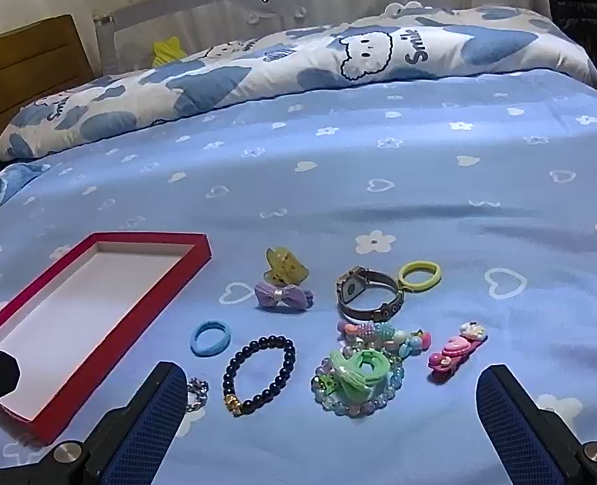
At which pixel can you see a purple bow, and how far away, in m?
[284, 296], 0.351 m

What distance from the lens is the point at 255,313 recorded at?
0.362 meters

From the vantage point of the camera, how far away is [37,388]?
31.9cm

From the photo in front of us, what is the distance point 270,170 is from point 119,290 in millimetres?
312

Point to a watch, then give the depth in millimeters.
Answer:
[365, 303], 346 millimeters

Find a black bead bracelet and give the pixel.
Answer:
[258,375]

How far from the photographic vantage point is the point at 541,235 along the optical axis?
356mm

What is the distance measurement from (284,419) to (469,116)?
669 millimetres

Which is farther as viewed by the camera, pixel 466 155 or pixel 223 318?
pixel 466 155

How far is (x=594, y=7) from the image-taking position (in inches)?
55.45

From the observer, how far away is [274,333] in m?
0.334

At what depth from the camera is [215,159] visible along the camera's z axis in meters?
0.760

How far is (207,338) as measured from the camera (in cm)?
34.2

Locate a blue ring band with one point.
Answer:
[210, 338]

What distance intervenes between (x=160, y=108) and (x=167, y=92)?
0.192 feet

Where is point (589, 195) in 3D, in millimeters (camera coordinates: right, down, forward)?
(338, -57, 393)

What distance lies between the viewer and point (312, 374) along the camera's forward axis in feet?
0.932

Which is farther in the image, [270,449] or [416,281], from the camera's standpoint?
[416,281]

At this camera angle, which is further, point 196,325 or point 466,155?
point 466,155

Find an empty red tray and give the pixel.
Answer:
[160,295]

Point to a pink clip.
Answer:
(456, 352)

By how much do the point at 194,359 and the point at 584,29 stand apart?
227.9cm

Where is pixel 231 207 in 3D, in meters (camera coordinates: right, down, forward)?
(-0.093, -0.049, 0.568)
